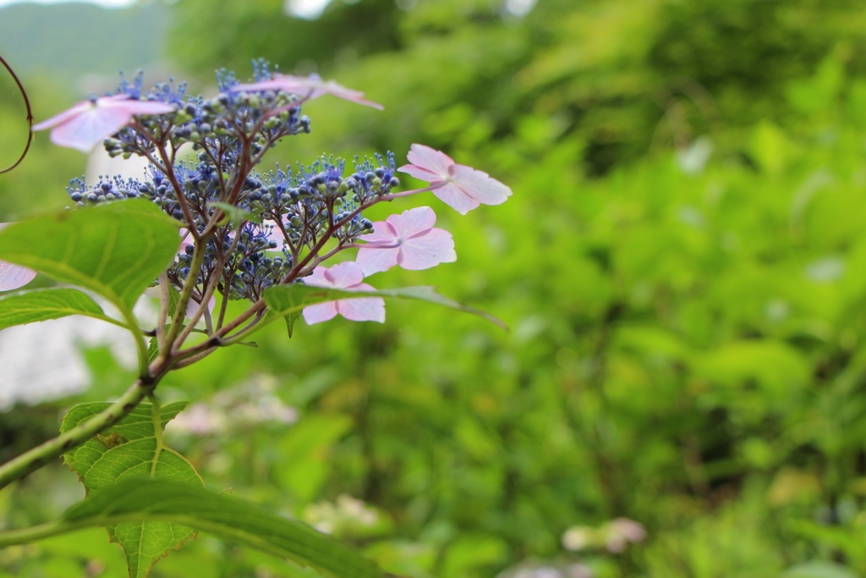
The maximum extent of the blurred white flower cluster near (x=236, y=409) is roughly 0.094m.
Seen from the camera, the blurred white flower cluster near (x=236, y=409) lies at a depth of 0.601m.
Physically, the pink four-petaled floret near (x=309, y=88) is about 0.032m in length.
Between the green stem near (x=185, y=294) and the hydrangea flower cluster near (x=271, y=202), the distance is 0.035m.
